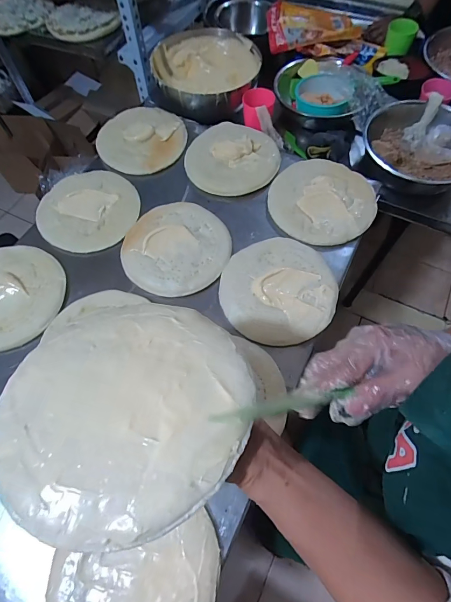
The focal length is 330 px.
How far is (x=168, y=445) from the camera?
0.743 feet

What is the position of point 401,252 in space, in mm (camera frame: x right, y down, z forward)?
(801, -222, 1511)

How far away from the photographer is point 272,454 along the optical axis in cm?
25.3

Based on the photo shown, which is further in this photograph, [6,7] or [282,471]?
[6,7]

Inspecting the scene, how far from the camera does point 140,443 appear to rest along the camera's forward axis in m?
0.23

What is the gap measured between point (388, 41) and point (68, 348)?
1.10m

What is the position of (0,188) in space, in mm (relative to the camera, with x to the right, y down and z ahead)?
(-1159, -580, 1706)

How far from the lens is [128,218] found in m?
0.67

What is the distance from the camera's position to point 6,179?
1701mm

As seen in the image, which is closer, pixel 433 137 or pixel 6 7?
pixel 433 137

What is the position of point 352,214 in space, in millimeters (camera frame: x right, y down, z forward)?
(243, -167, 636)

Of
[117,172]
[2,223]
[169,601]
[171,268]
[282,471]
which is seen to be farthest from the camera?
[2,223]

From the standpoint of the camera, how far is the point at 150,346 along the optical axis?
287 millimetres

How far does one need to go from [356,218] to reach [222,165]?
0.30 meters

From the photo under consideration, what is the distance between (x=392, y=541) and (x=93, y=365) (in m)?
0.27

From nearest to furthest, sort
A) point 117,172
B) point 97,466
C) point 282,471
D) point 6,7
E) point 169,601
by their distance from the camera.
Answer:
point 97,466, point 282,471, point 169,601, point 117,172, point 6,7

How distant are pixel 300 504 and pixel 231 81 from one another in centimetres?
98.5

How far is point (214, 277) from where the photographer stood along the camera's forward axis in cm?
59.8

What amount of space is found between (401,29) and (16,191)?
1805mm

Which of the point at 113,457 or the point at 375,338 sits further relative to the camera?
the point at 375,338

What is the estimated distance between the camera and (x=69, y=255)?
63.8 cm

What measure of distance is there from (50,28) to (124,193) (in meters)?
0.62

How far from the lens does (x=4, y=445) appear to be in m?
0.23
